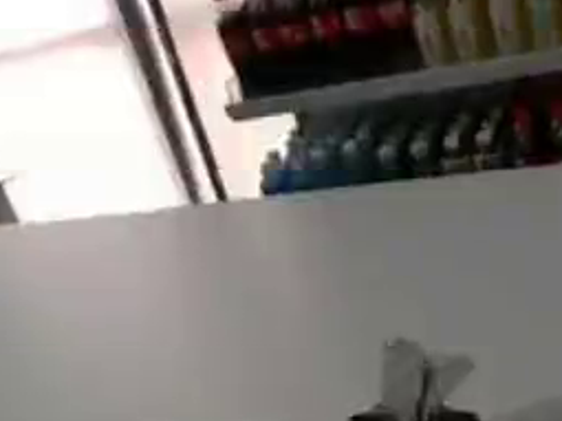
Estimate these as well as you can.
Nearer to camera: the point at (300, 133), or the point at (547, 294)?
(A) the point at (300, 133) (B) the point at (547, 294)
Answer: B
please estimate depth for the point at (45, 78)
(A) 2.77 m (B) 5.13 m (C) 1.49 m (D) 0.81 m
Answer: A
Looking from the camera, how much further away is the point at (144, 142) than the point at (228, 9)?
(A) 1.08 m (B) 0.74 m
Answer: A
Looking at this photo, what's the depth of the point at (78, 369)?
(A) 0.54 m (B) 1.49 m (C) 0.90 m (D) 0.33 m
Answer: A
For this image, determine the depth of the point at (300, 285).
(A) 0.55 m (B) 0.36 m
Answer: A
